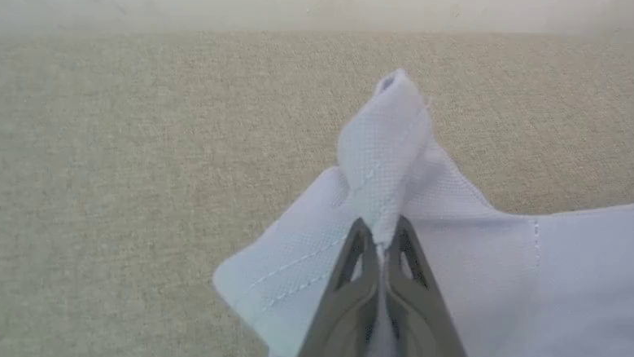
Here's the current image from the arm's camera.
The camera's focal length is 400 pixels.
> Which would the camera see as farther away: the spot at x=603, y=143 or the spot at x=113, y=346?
The spot at x=603, y=143 is the farther one.
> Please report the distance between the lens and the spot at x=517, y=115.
About 0.27 m from the camera.
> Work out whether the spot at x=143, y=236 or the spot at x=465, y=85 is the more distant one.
The spot at x=465, y=85, by depth.
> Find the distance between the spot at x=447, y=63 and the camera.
0.30 m, roughly.
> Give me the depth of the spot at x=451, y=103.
0.27 m.
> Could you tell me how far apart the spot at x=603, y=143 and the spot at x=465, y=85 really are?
About 0.11 m.
